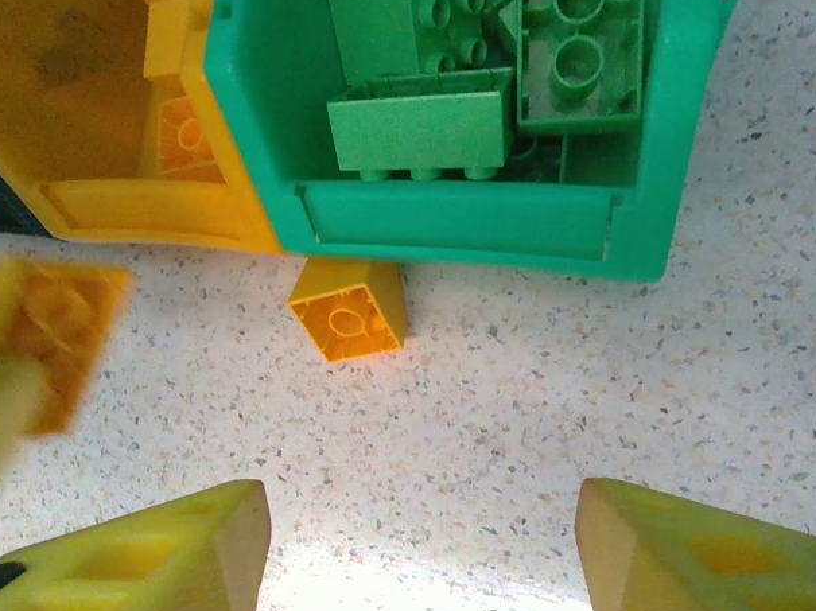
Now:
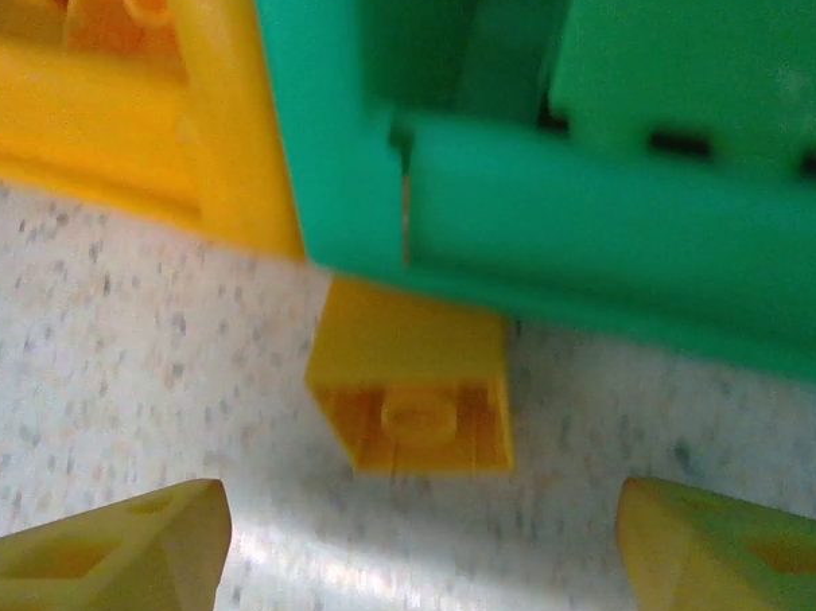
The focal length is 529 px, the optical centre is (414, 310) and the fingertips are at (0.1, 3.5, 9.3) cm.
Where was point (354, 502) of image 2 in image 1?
[335, 389]
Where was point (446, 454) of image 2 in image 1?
[367, 345]
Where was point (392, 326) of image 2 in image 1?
[326, 275]
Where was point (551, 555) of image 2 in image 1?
[435, 400]
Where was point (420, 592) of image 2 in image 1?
[371, 433]
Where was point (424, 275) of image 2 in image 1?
[329, 247]
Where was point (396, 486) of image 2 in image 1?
[354, 375]
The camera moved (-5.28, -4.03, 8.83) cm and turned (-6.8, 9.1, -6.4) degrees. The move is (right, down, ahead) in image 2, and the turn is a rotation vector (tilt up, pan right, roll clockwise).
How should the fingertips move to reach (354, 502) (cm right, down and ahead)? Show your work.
Same point in image 1: (335, 389)
Lens distortion: small
Corrected for the turn = (335, 389) rotated by (6.8, -9.1, 6.4) degrees = (242, 313)
Disparity in y = 313 − 502 = -189 px
Pixels from centre = 313 − 310 = 3 px
Depth = (focal length × move down − pixels from centre × move ahead) ÷ disparity = (529 × (-4.03) − 3 × 8.83) ÷ (-189) = (-2131.87 − 26.49) ÷ (-189) = -2158.36 ÷ (-189) = 11.4 cm
Right of the camera = (x − centre x) × depth ÷ focal length = (354 − 414) × 11.4 ÷ 529 = -1.3 cm
Down from the camera = (y − centre y) × depth ÷ focal length = (502 − 310) × 11.4 ÷ 529 = 4.1 cm
From the fingertips = (right, down, depth) − fingertips = (-1.3, 4.1, 11.4) − (0.1, 3.5, 9.3) = (-1.4, 0.6, 2.1) cm
Between the fingers? no
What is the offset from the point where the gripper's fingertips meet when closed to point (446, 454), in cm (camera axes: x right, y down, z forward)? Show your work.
Same point in image 1: (367, 345)
Lens distortion: small
Corrected for the turn = (367, 345) rotated by (6.8, -9.1, 6.4) degrees = (280, 272)
Disparity in y = 272 − 454 = -182 px
Pixels from centre = 272 − 310 = -38 px
Depth = (focal length × move down − pixels from centre × move ahead) ÷ disparity = (529 × (-4.03) − (-38) × 8.83) ÷ (-182) = (-2131.87 − (-335.54)) ÷ (-182) = -1796.33 ÷ (-182) = 9.9 cm
Right of the camera = (x − centre x) × depth ÷ focal length = (446 − 414) × 9.9 ÷ 529 = 0.6 cm
Down from the camera = (y − centre y) × depth ÷ focal length = (454 − 310) × 9.9 ÷ 529 = 2.7 cm
From the fingertips = (right, down, depth) − fingertips = (0.6, 2.7, 9.9) − (0.1, 3.5, 9.3) = (0.5, -0.8, 0.6) cm
Between the fingers? maybe
